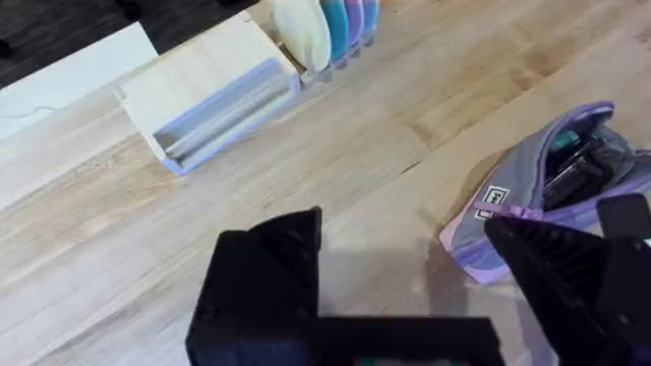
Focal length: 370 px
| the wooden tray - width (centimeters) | 13 |
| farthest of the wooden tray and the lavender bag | wooden tray |
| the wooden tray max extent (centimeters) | 18 |
